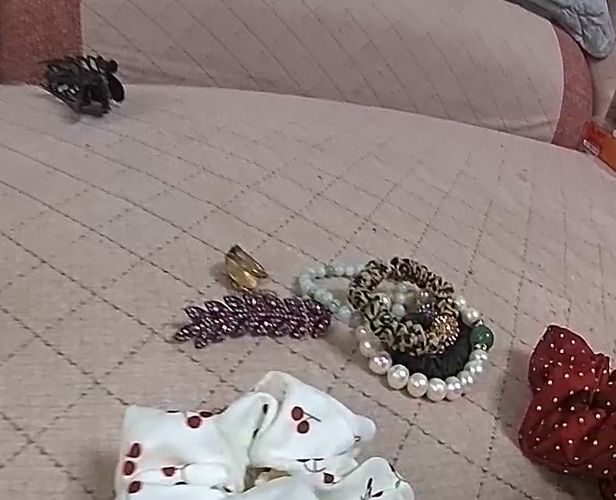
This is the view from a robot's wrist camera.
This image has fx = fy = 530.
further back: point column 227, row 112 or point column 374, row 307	Point column 227, row 112
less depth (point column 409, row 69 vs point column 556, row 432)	Point column 556, row 432
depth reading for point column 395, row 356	21.9 cm
